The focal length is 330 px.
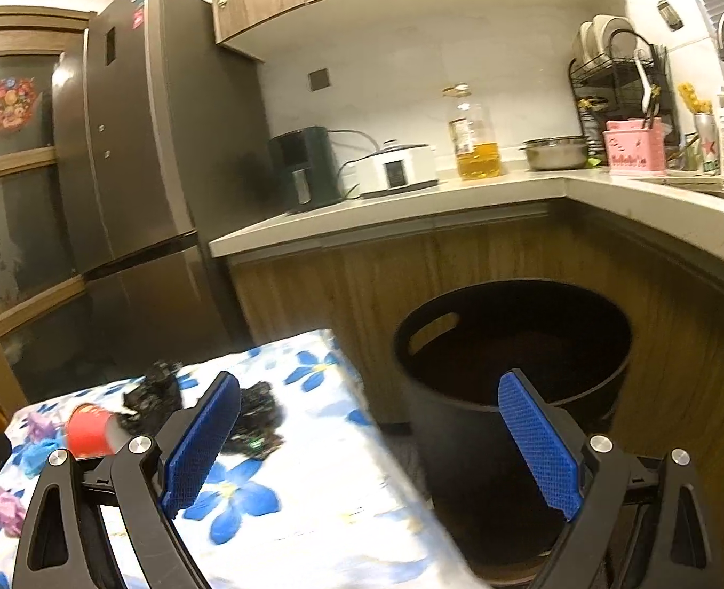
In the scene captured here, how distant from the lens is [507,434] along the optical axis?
0.18 m

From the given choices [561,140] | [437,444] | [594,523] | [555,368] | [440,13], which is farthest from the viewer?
[440,13]

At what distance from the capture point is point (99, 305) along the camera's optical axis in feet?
3.31

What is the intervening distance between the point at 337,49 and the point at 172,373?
4.479 ft

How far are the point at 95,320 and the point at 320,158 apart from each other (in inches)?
45.50

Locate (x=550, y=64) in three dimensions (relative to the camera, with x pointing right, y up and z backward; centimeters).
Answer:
(76.3, 93.0, -92.8)

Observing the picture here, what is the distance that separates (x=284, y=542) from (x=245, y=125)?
1.31 m

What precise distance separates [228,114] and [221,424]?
1221 millimetres

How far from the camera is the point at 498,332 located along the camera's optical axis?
0.37 meters

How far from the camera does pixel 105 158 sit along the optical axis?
29.47 inches

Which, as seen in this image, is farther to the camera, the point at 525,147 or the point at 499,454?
the point at 525,147

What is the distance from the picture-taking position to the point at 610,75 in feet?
2.37

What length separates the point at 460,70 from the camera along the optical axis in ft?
3.42

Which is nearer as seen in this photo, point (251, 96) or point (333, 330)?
point (333, 330)

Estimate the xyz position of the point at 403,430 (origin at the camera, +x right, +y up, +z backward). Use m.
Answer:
(0.135, -0.455, -1.031)

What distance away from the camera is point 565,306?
316 millimetres

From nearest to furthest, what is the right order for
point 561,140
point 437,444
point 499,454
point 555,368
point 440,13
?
point 499,454 < point 437,444 < point 555,368 < point 561,140 < point 440,13

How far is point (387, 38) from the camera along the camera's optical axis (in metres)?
1.05

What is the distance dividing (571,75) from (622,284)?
1037mm

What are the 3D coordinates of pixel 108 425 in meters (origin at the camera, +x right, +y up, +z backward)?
(-0.277, -0.145, -0.259)

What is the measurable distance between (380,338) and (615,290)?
2.013 ft

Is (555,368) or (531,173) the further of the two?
(531,173)

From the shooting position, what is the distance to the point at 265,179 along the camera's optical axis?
1.24 meters
